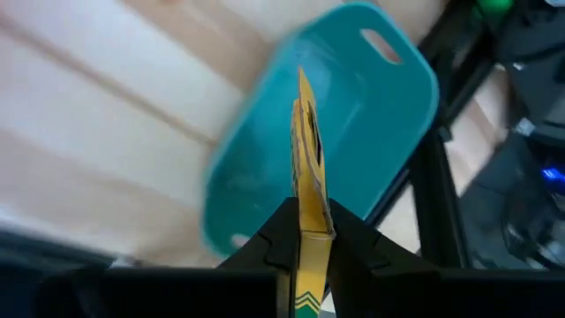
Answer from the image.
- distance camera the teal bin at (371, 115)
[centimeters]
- 21.5cm.
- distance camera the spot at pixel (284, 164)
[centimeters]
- 22.2cm.
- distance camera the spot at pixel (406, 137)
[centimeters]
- 19.3cm.
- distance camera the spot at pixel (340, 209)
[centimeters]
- 9.2cm.
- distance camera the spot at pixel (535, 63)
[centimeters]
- 26.4cm.
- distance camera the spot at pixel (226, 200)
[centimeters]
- 21.6cm.
